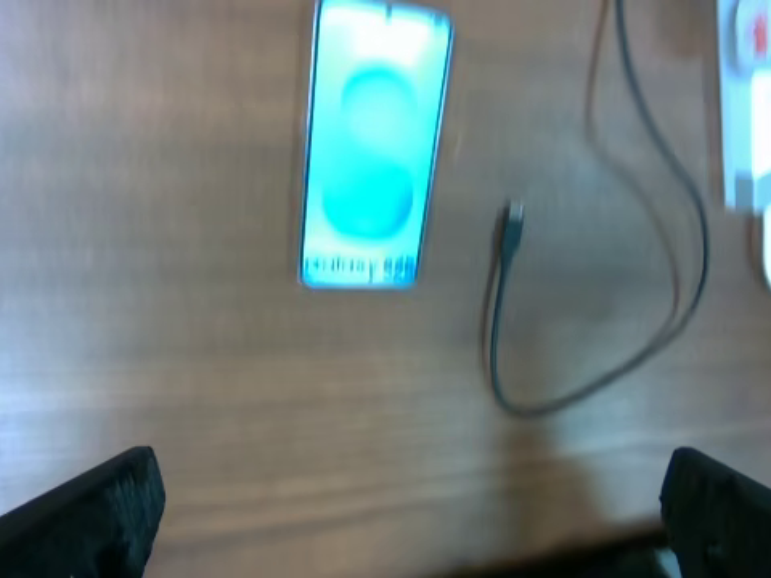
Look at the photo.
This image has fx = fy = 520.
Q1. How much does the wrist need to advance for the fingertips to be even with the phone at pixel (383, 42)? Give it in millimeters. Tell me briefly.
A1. Roughly 213 mm ahead of the tips.

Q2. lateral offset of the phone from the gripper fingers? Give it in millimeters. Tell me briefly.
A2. Looks like 17 mm left.

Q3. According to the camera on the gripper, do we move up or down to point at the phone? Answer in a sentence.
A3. It has to go up to point at the phone.

